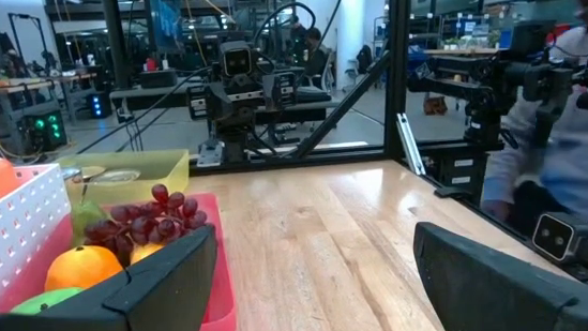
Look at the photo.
closer: the spot at pixel <0, 240> or the spot at pixel <229, 239> = The spot at pixel <0, 240>
depth reading for the spot at pixel <432, 209> = 54.9 centimetres
depth reading for the spot at pixel <269, 90> = 56.5 centimetres
camera depth of the spot at pixel <172, 18> = 126.5 centimetres
more distant: the spot at pixel <130, 243> or the spot at pixel <12, 152> = The spot at pixel <12, 152>
